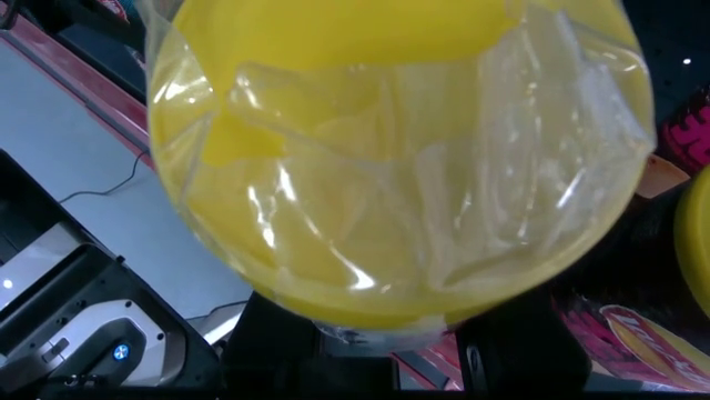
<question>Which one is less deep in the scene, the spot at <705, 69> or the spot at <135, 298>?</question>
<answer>The spot at <705, 69></answer>
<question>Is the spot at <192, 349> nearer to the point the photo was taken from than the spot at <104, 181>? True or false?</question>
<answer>True</answer>
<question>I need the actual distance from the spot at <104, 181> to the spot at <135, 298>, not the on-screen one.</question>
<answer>47 inches</answer>
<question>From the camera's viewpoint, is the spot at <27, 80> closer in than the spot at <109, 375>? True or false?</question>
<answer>False</answer>
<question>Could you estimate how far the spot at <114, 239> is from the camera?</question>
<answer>52 inches</answer>
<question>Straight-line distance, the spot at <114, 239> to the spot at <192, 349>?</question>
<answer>44 inches</answer>
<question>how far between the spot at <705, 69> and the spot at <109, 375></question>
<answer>26 inches</answer>
